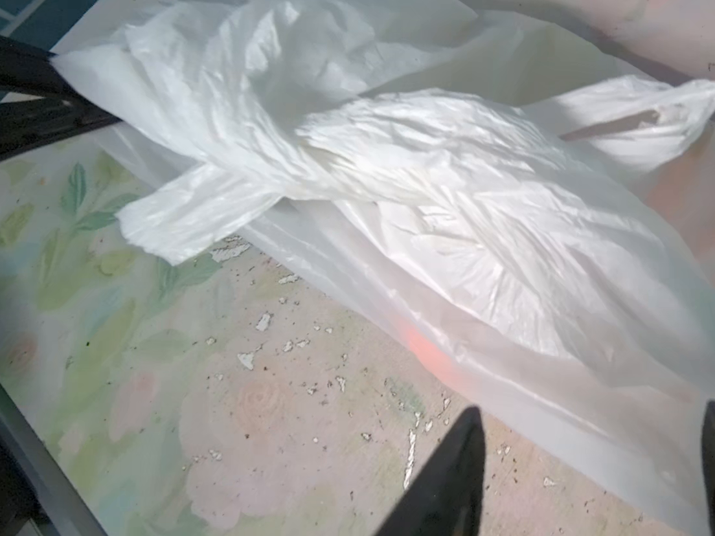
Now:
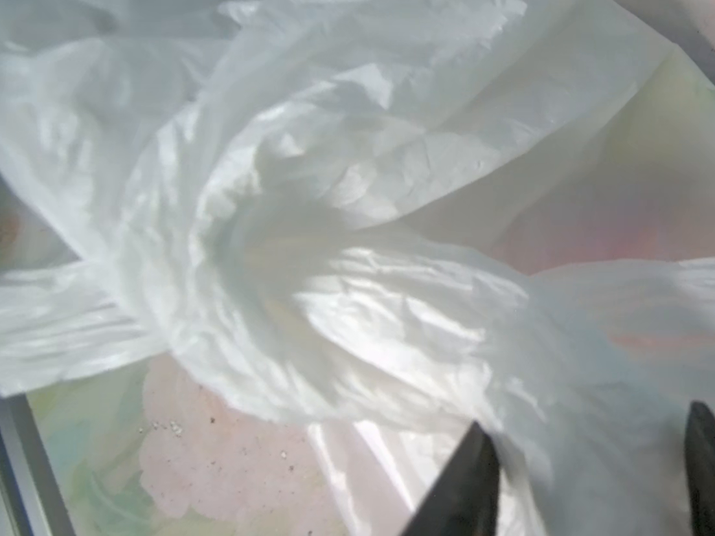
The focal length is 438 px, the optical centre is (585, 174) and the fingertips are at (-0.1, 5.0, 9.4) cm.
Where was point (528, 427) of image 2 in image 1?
[484, 181]
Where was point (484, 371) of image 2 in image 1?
[446, 154]
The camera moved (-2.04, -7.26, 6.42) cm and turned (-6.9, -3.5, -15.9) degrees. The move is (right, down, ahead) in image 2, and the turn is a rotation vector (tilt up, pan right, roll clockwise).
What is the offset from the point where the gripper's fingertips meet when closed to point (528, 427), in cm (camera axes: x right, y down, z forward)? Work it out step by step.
Same point in image 1: (484, 181)
Lens distortion: small
With the camera's turn undone = (484, 181) rotated by (6.9, 3.5, 15.9) degrees = (520, 105)
Disparity in y = 105 - 427 = -322 px
Pixels from centre = 105 - 174 = -69 px
Depth = (focal length * move down - pixels from centre * move ahead) / disparity = (438 * (-7.26) - (-69) * 6.42) / (-322) = (-3179.88 - (-442.98)) / (-322) = -2736.9 / (-322) = 8.5 cm
Right of the camera ≈ -1.1 cm
Down from the camera ≈ 4.6 cm
From the fingertips = (right, down, depth) - fingertips = (-1.1, 4.6, 8.5) - (-0.1, 5.0, 9.4) = (-1.0, -0.4, -0.9) cm
Is that point where the fingertips would close? yes
